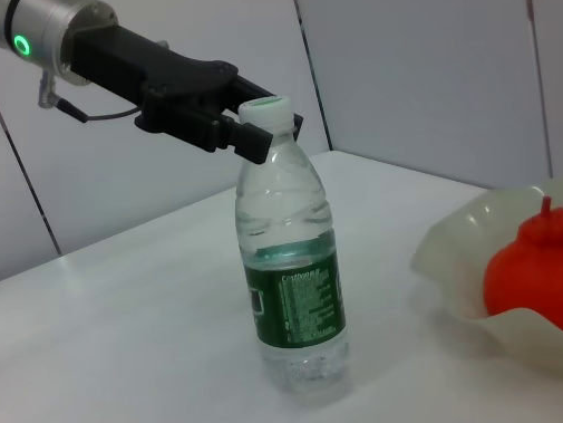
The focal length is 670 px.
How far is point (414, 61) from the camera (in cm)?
70.5
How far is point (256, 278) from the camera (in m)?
0.414
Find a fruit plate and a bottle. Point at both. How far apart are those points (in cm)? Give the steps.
Fruit plate: pixel (454, 255), depth ≈ 47.7 cm
Bottle: pixel (283, 212), depth ≈ 39.8 cm
Offset across the image ≈ 12.7 cm
Depth offset = 47.7 − 39.8 = 7.9 cm
Straight-line distance = √(offset across the image² + depth offset²) = √(12.7² + 7.9²) = 15.0 cm
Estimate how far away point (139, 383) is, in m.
0.519
